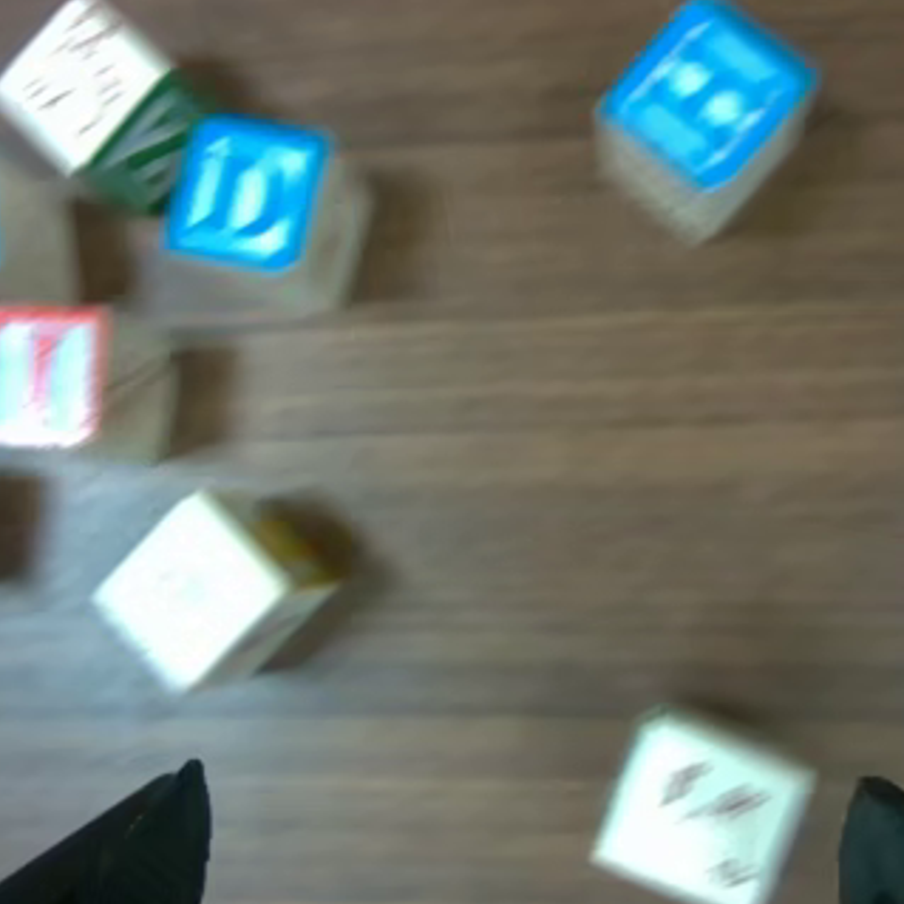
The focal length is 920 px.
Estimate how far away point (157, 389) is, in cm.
21.7
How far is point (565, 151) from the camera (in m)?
0.22
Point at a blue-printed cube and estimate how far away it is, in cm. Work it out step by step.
Pixel: (270, 199)
Endpoints: (177, 191), (364, 238)
Size in the image = sqrt((364 - 177)**2 + (238 - 191)**2) = 193 px
True size ~ 4.2 cm
Depth = focal length * true size / size in the image = 920 * 4.2 / 193 = 20.0 cm
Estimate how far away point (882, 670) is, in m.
0.20
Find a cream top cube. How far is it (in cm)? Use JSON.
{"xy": [69, 89], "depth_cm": 20.5}
